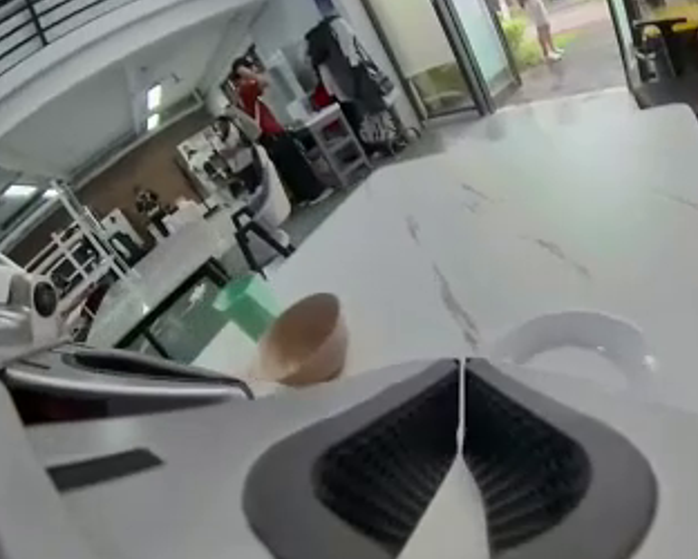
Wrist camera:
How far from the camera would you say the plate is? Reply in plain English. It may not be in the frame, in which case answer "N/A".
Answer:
That's 23 centimetres.
